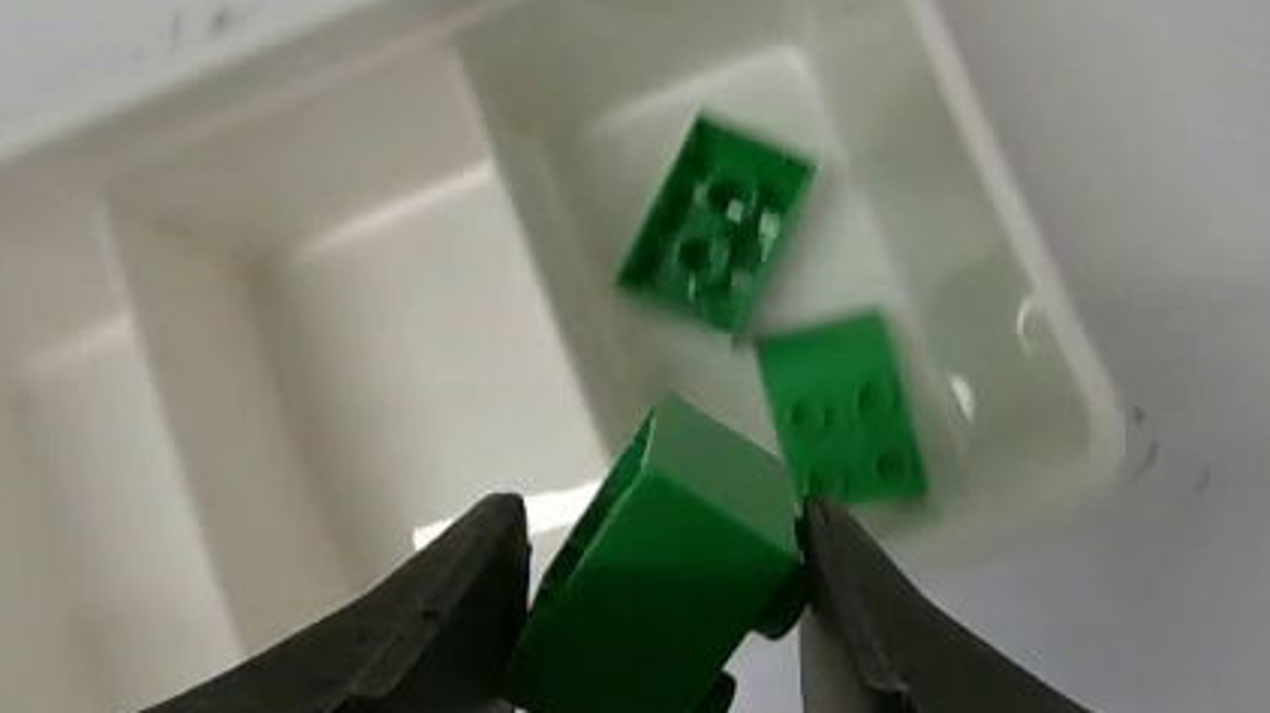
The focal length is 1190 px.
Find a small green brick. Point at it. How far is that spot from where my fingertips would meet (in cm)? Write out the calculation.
Where the fingertips would meet: at (660, 525), depth ≈ 14.9 cm
Small green brick: at (711, 245), depth ≈ 28.9 cm
Forward = object depth − fingertip depth = 28.9 − 14.9 = 14.0 cm
Right of the fingertips ≈ 0.7 cm
Down from the fingertips ≈ -5.0 cm
Straight-line distance = √(forward² + right² + down²) = √(14.0² + 0.7² + (-5.0)²) = 14.9 cm
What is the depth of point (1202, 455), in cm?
28.8
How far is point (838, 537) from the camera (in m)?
0.126
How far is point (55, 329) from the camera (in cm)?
30.9
